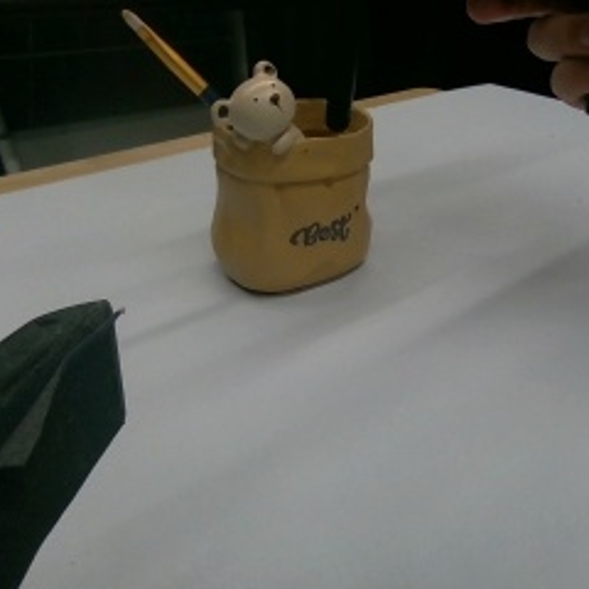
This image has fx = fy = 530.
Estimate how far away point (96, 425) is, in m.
0.080
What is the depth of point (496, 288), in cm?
27.3
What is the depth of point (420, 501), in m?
0.169
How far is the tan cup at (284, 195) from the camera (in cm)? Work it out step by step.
Actual span: about 7.0 cm
Endpoints: (220, 194), (365, 198)
Span in pixels = sqrt((365 - 220)^2 + (198 - 194)^2) = 145 px
Depth = focal length * actual span / span in pixels = 530 * 7.0 / 145 = 25.6 cm
